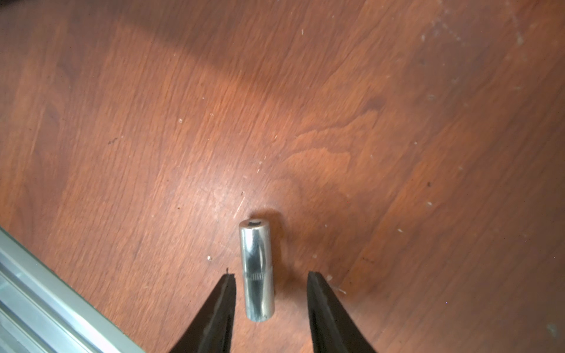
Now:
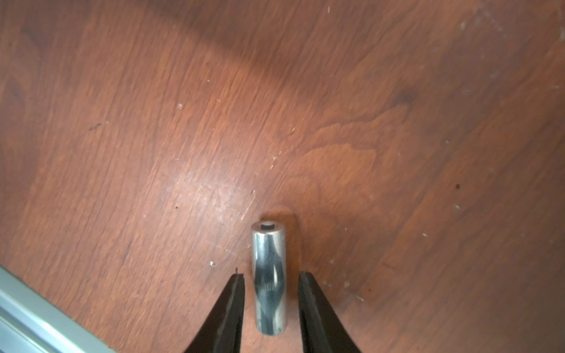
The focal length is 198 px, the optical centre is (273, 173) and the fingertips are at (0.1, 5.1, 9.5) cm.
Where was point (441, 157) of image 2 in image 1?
[411, 158]
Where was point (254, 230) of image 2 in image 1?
[241, 226]
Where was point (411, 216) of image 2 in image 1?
[386, 213]
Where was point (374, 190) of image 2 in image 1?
[350, 189]
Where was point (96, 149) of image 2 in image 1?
[113, 159]
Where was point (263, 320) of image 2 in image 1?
[252, 307]
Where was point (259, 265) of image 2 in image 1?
[246, 257]
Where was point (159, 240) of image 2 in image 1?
[164, 237]
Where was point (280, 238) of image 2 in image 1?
[265, 233]
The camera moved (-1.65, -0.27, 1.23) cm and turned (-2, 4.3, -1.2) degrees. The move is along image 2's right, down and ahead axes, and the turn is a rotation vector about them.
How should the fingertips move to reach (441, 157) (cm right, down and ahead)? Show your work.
Same point in image 1: (411, 158)
Lens distortion: small
Corrected for the turn = (411, 158) rotated by (2, -4.3, 1.2) degrees = (391, 155)
Parallax in x = 391 - 441 = -50 px
Pixels from centre = 391 - 273 = 118 px
Depth = (focal length * move right - pixels from centre * move ahead) / parallax = (198 * (-1.65) - 118 * 1.23) / (-50) = (-326.7 - 145.14) / (-50) = -471.84 / (-50) = 9.4 cm
Right of the camera = (x - centre x) * depth / focal length = (441 - 273) * 9.4 / 198 = 8.0 cm
Down from the camera = (y - centre y) * depth / focal length = (157 - 173) * 9.4 / 198 = -0.8 cm
Offset = (right, down, depth) - fingertips = (8.0, -0.8, 9.4) - (0.1, 5.1, 9.5) = (7.9, -5.9, -0.1) cm
Between the fingers? no
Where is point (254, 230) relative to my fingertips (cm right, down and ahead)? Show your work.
Same point in image 1: (241, 226)
Lens distortion: small
Corrected for the turn = (241, 226) rotated by (2, -4.3, 1.2) degrees = (225, 219)
Parallax in x = 225 - 254 = -29 px
Pixels from centre = 225 - 273 = -48 px
Depth = (focal length * move right - pixels from centre * move ahead) / parallax = (198 * (-1.65) - (-48) * 1.23) / (-29) = (-326.7 - (-59.04)) / (-29) = -267.66 / (-29) = 9.2 cm
Right of the camera ~ -0.9 cm
Down from the camera ~ 2.5 cm
Offset = (right, down, depth) - fingertips = (-0.9, 2.5, 9.2) - (0.1, 5.1, 9.5) = (-1.0, -2.6, -0.3) cm
Between the fingers? no
